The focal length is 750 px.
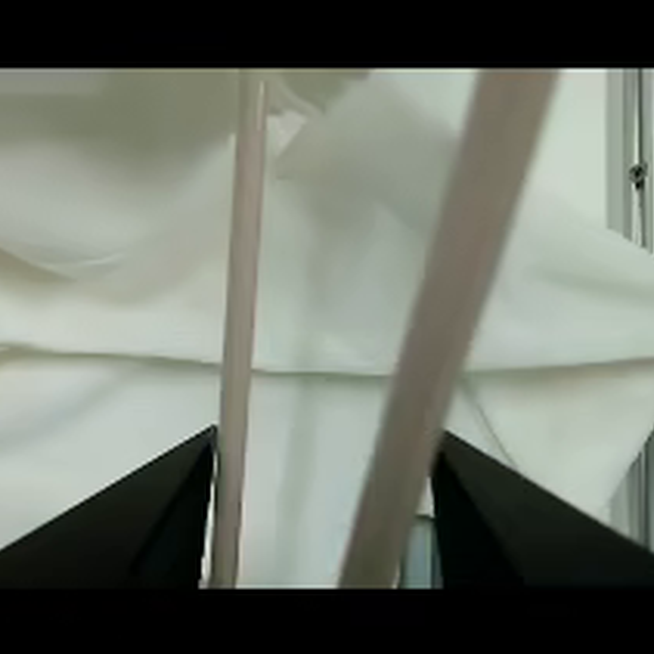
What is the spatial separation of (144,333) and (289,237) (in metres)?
0.069

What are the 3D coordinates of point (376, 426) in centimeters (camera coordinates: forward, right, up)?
(30.1, 2.0, -4.0)

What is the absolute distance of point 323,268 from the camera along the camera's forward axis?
29.7cm

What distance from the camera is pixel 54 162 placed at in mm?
260

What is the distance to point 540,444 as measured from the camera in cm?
32.7

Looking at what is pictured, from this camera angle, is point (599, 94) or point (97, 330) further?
point (599, 94)

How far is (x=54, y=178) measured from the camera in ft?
0.850

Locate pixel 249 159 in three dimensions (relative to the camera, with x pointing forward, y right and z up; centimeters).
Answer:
(28.9, -3.0, 6.5)

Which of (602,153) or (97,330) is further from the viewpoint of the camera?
(602,153)

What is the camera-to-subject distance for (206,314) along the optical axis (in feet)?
0.903

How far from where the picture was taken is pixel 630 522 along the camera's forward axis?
1.137 ft

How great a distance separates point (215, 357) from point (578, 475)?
0.558ft

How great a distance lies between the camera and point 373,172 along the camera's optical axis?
1.009 feet

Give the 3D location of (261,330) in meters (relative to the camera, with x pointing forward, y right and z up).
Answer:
(0.284, -0.025, -0.001)

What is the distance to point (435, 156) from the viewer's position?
1.050 ft

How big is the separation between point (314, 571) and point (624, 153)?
25.1 centimetres

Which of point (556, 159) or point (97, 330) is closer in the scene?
point (97, 330)

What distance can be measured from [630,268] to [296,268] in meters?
0.145

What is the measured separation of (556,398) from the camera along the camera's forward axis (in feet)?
1.088

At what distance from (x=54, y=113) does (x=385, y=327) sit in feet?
0.485

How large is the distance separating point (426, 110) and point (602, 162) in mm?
104
